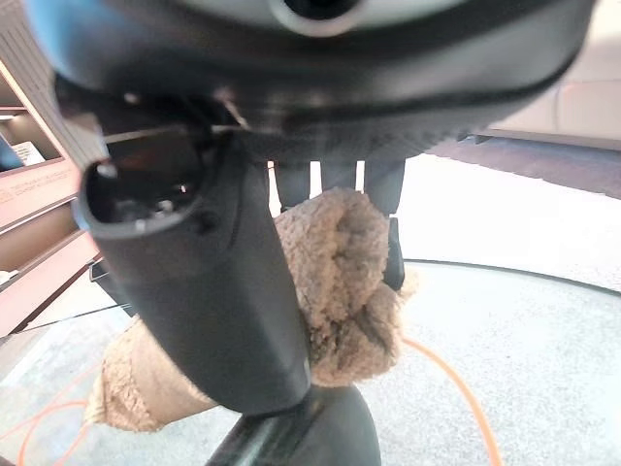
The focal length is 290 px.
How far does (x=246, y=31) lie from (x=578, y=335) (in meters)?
0.652

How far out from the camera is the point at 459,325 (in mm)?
585

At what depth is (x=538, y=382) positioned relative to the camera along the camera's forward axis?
1.449 feet

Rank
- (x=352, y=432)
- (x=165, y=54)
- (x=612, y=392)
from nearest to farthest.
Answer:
1. (x=165, y=54)
2. (x=352, y=432)
3. (x=612, y=392)

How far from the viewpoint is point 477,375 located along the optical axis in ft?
1.603

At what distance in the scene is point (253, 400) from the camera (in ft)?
0.276

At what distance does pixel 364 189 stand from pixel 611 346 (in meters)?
0.583

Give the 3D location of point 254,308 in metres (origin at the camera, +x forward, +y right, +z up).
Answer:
(0.069, -0.013, -0.015)

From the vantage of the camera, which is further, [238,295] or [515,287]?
[515,287]

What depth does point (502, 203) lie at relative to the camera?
919 millimetres

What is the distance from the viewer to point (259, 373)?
0.079 meters

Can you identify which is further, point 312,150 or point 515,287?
point 515,287

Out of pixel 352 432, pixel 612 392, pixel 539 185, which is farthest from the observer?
pixel 539 185

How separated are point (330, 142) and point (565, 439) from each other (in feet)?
1.721

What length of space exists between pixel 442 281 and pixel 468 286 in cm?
6.2

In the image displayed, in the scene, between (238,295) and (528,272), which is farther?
(528,272)

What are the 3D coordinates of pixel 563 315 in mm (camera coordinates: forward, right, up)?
(517, 449, -128)

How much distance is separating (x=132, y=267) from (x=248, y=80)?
0.041 m

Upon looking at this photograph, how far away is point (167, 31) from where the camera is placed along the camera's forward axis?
3.9 cm

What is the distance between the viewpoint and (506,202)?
914mm

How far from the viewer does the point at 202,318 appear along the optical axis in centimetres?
6.6

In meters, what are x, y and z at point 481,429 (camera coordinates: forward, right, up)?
(0.421, 0.247, -0.269)

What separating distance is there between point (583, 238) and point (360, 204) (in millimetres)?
835
